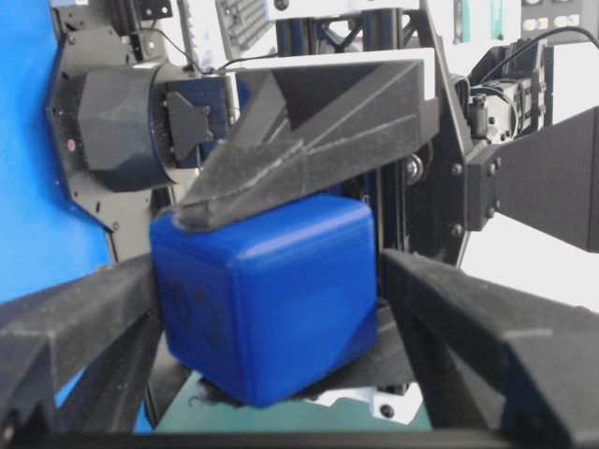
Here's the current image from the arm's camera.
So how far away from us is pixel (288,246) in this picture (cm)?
12.7 centimetres

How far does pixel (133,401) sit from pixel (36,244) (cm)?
45.3 centimetres

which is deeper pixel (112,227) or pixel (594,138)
pixel (112,227)

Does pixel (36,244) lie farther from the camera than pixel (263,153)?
yes

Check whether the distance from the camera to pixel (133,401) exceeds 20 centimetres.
no

